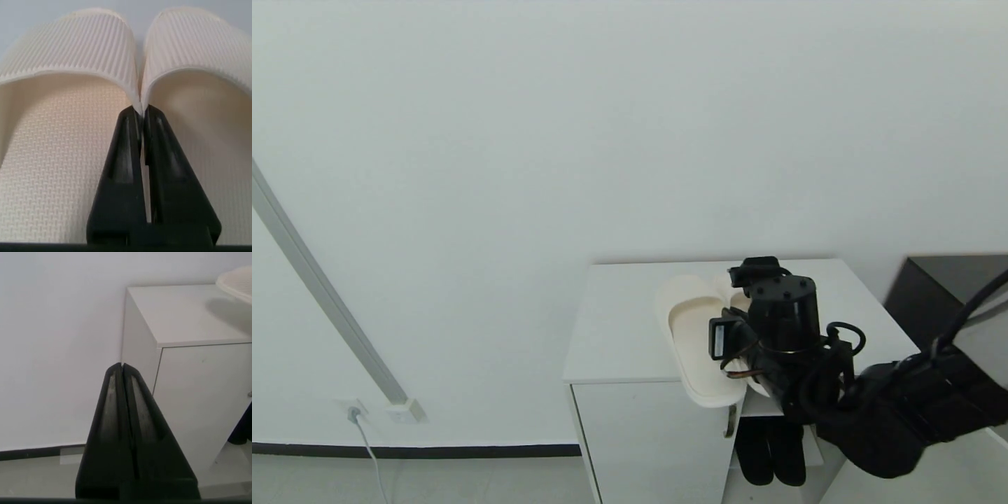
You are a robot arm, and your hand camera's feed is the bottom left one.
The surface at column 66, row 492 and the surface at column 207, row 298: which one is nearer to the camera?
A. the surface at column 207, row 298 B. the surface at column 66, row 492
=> A
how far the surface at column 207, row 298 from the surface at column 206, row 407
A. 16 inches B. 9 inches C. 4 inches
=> B
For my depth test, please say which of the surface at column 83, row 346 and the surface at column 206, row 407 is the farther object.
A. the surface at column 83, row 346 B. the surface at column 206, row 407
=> A
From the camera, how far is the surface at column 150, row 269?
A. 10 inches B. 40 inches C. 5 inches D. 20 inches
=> D
